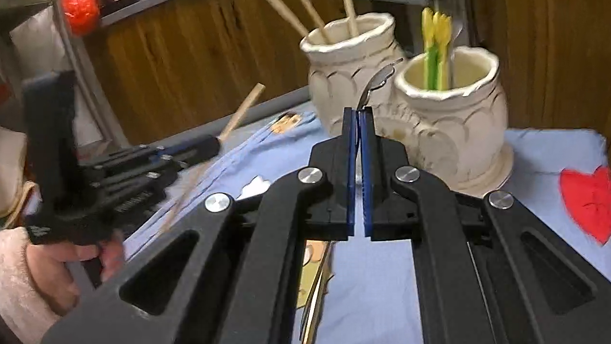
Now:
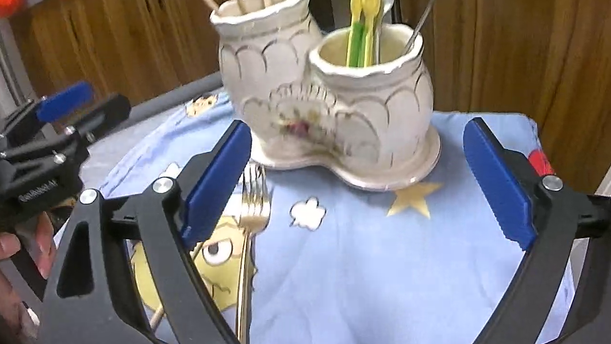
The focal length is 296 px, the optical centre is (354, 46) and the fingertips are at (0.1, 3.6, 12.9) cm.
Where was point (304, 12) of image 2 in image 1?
[390, 40]
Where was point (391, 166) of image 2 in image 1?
[467, 180]
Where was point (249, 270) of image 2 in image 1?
[326, 274]
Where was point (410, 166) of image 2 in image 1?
[485, 179]
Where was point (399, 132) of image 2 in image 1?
[476, 149]
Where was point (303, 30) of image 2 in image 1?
[389, 56]
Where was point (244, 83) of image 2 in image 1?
[334, 105]
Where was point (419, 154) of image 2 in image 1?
[494, 169]
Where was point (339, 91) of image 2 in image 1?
[423, 112]
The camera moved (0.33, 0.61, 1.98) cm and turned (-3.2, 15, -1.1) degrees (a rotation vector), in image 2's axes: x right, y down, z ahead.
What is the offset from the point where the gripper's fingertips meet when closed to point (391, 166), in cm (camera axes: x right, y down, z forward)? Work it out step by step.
Match in image 1: (467, 180)
Lens distortion: too large to triangulate
Estimated depth: about 20.7 cm
Right of the camera: about 2.7 cm
Down from the camera: about 9.0 cm
Offset = (right, down, depth) - fingertips = (2.7, 9.0, 20.7) - (0.1, 3.6, 12.9) = (2.6, 5.4, 7.8) cm
Is that point where the fingertips would close? no
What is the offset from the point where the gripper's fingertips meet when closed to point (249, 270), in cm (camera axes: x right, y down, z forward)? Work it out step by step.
Match in image 1: (326, 274)
Lens distortion: too large to triangulate
Estimated depth: about 15.7 cm
Right of the camera: about -7.6 cm
Down from the camera: about 16.1 cm
Offset = (right, down, depth) - fingertips = (-7.6, 16.1, 15.7) - (0.1, 3.6, 12.9) = (-7.7, 12.5, 2.8) cm
Is that point where the fingertips would close? no
